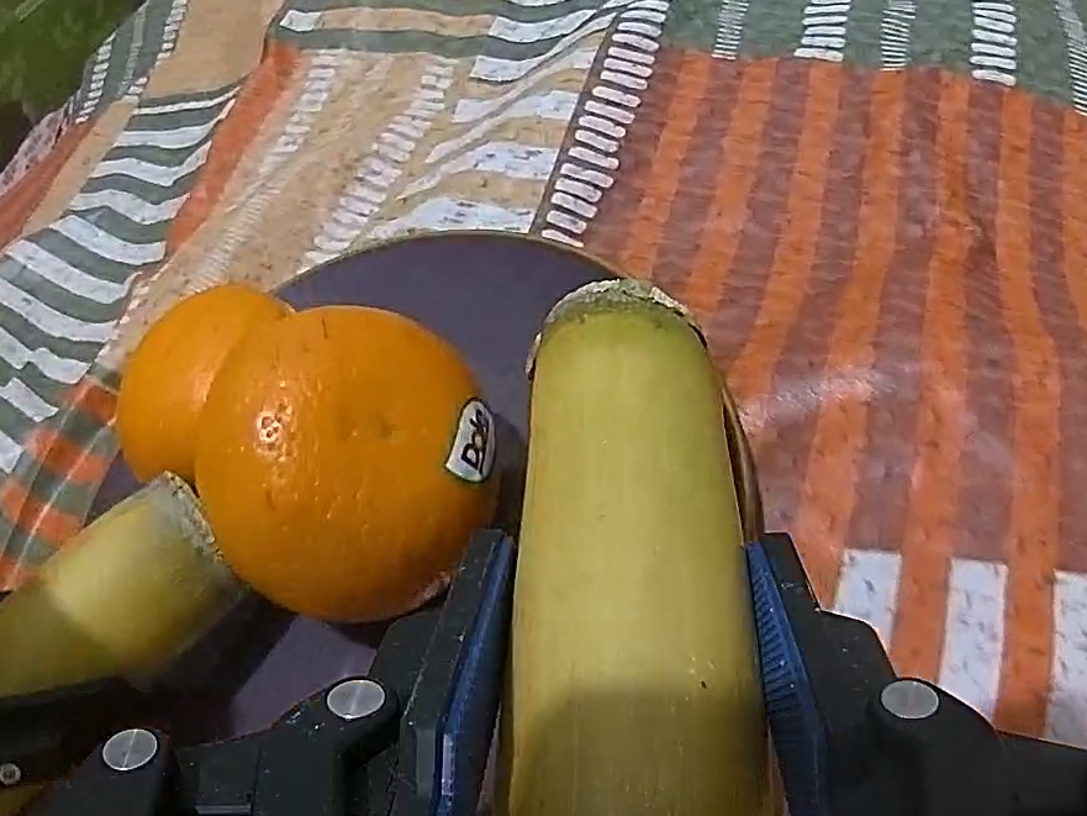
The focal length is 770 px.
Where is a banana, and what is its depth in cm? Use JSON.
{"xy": [634, 793], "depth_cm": 8.2}
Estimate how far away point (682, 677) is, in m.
0.092
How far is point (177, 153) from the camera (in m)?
0.340
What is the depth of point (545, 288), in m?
0.206
